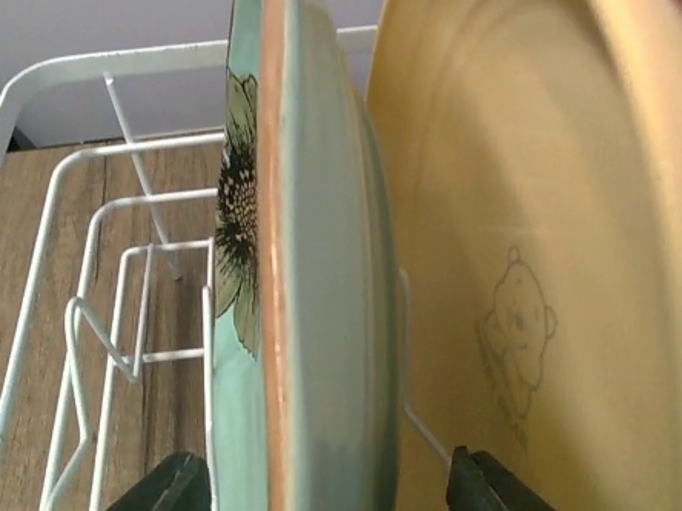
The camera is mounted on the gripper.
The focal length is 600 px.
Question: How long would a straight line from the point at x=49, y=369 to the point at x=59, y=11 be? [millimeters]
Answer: 233mm

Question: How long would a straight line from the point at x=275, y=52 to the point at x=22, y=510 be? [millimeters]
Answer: 239mm

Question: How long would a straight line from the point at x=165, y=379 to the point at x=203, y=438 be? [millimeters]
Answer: 35mm

